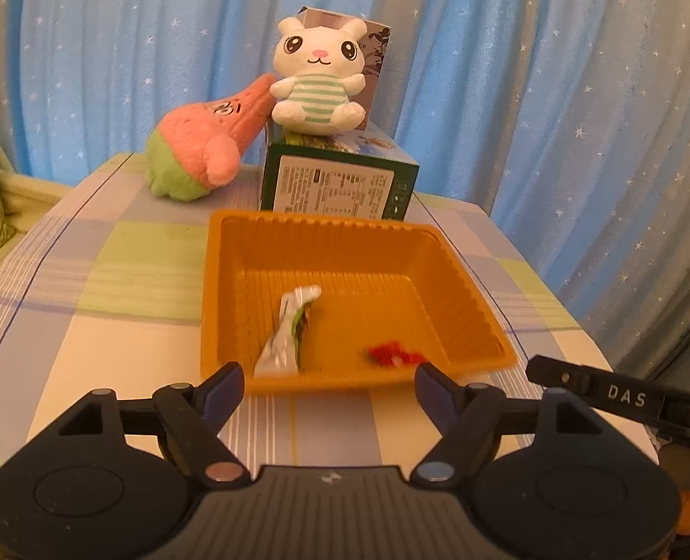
Operator: How far is the white bunny plush at (318,85) to the small red packet at (396,354)? A rough figure will do.
Robot: Approximately 34 centimetres.
Operator: Estimate the distance between the camera and the green carton at (340,187). A rough figure will do.
Robot: Around 46 centimetres.
Operator: Tell me whether the point at (254,91) is closer to the camera than the point at (460,431). Write 1 for yes and 0 for no.
Robot: 0
Operator: Taking the small red packet at (396,354) as the closer one, how much farther is the white bunny plush at (318,85)? A rough figure will do.
Robot: 7 centimetres behind.
Operator: Distance of the point at (147,232) from the lens? A rough figure will do.
Robot: Looks like 42 centimetres.
Operator: Please tell me the depth of the point at (312,71) as seen from the camera. A rough figure will do.
Robot: Maybe 40 centimetres.
Operator: Compute the depth of the point at (577,219) in camera coordinates. A rough figure will do.
Robot: About 77 centimetres from the camera.
Operator: closest to cam between the point at (232,206) and the point at (138,96)?
Robot: Pretty sure it's the point at (232,206).
